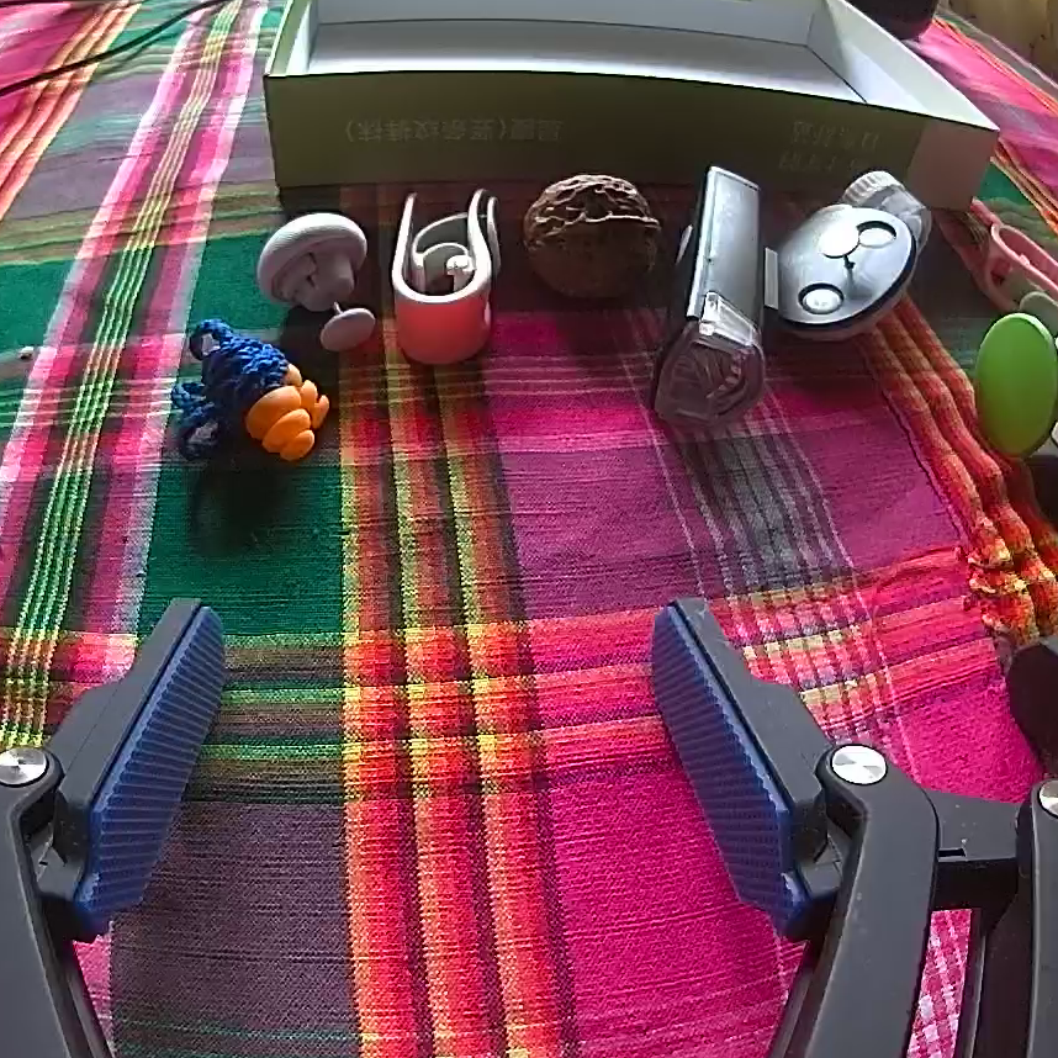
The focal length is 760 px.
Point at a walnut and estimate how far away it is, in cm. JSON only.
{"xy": [590, 234], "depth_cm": 16.3}
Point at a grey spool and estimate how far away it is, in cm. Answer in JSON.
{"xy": [316, 271], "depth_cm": 16.1}
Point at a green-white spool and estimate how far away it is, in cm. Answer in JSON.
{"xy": [1049, 389], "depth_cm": 12.7}
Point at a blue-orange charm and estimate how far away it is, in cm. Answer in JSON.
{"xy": [254, 407], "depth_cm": 13.7}
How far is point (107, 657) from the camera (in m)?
0.12
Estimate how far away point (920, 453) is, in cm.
14.7
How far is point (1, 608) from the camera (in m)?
0.12
